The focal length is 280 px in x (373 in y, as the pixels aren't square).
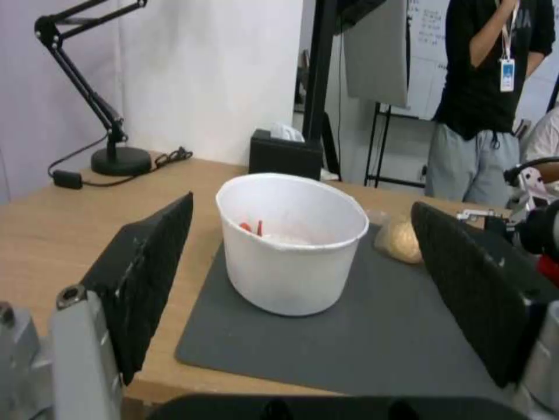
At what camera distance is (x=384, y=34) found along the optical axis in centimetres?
165.0

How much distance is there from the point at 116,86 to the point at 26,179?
0.433 metres

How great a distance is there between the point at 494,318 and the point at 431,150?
1.731m

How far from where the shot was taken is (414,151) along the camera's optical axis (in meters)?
2.829

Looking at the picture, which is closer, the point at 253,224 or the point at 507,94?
the point at 253,224

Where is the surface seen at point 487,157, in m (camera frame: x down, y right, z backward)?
(-0.203, 1.085, -1.460)

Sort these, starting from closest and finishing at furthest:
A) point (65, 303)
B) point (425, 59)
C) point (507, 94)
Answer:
point (65, 303)
point (507, 94)
point (425, 59)

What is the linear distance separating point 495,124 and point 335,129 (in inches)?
60.30

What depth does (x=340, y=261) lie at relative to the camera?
1.220 feet

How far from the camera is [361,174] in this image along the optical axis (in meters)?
2.923

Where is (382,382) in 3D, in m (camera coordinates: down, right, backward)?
(0.149, 0.119, -0.322)

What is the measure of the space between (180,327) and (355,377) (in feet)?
0.731

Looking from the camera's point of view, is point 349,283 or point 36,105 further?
point 36,105

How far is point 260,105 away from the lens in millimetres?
869

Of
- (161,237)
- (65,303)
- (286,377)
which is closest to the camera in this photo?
(65,303)

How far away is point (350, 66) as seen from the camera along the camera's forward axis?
1926mm

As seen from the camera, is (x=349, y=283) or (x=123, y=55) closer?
(x=349, y=283)

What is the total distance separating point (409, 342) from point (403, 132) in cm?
273.0

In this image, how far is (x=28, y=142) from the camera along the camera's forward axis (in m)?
0.913

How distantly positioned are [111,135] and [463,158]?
5.268 feet

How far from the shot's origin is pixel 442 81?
257.0cm

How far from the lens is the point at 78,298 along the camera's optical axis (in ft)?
0.241

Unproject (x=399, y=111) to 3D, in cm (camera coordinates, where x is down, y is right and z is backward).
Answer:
(-69.7, 113.6, -265.5)
